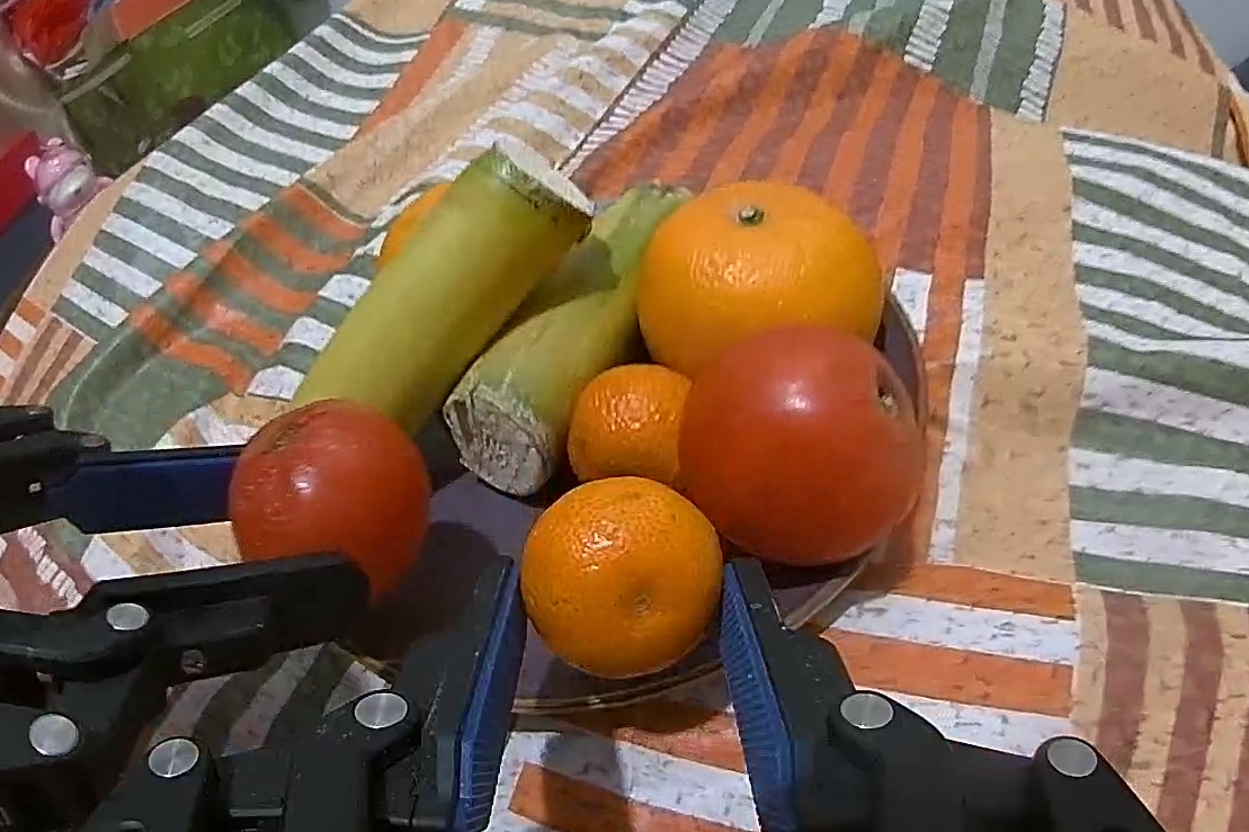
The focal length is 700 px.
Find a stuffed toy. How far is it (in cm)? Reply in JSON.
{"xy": [62, 176], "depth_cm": 69.1}
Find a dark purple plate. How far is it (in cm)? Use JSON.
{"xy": [475, 521], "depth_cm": 18.9}
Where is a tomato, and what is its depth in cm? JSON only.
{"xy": [801, 435], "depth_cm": 12.3}
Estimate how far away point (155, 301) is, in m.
0.276
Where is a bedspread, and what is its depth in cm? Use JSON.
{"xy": [1183, 537], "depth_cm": 14.2}
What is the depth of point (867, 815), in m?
0.062
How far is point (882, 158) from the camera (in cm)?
25.8
